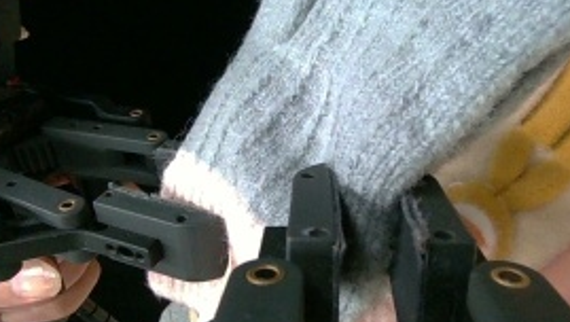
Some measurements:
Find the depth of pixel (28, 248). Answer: 14.1 cm.
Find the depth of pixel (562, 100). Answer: 19.4 cm.
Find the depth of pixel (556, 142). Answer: 19.2 cm.
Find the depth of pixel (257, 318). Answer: 5.8 cm.
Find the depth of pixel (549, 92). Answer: 20.0 cm.
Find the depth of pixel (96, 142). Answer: 18.6 cm.
